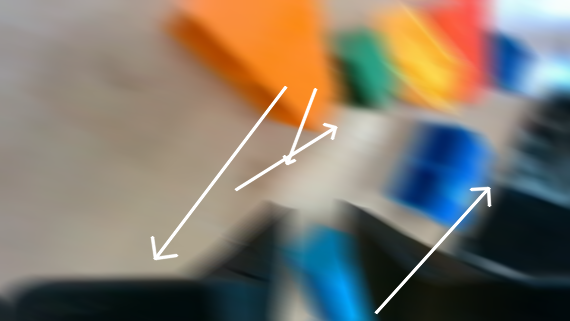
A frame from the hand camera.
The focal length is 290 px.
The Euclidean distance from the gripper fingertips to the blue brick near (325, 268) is 5.0 centimeters.
